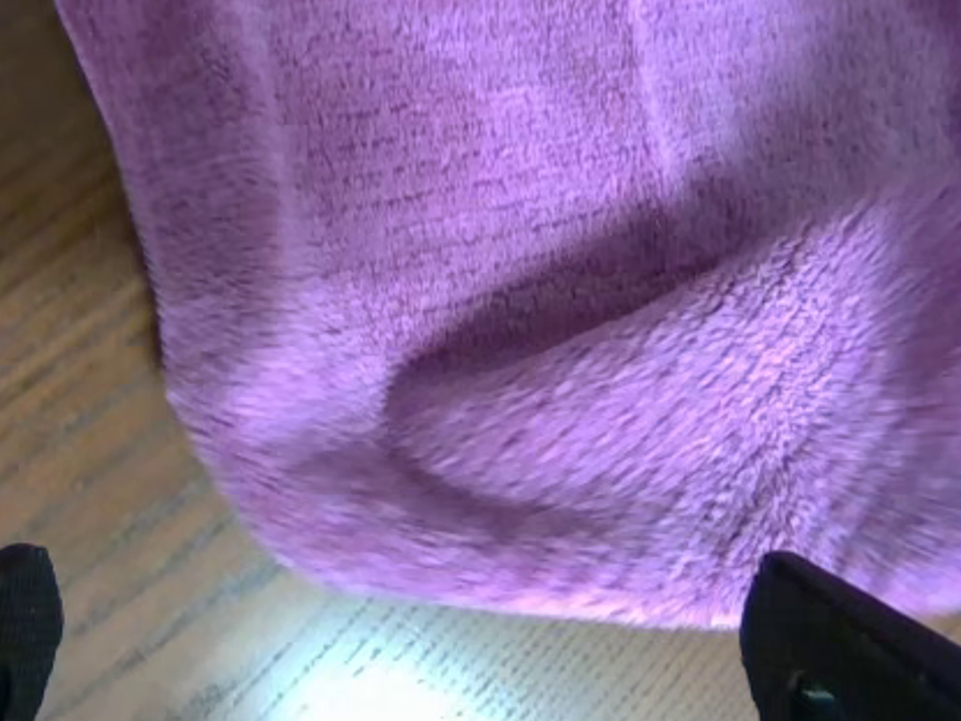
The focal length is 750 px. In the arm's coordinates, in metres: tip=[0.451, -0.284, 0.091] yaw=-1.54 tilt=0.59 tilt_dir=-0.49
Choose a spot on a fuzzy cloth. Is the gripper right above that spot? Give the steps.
Fuzzy cloth: at (523, 257)
Spot straight below the gripper: (268, 474)
Offset right in the image: about 0.068 m
Offset up in the image: about 0.056 m
Image right, in the arm's axes = (cos(yaw), sin(yaw)) = (cos(-1.54), sin(-1.54)) = (0.031, -1.000)
Image up, in the arm's axes = (-sin(yaw), cos(yaw)) = (1.000, 0.031)
Move = offset right * image right + offset up * image up = 0.068 * (0.031, -1.000) + 0.056 * (1.000, 0.031) = (0.058, -0.066) m
New position = tip + move = (0.451, -0.284) + (0.058, -0.066) = (0.509, -0.350) m
Length of the move = sqrt(0.058^2 + (-0.066)^2) = 0.088 m
Lined up (within 0.02 m)? 0.088 >= 0.02, so no
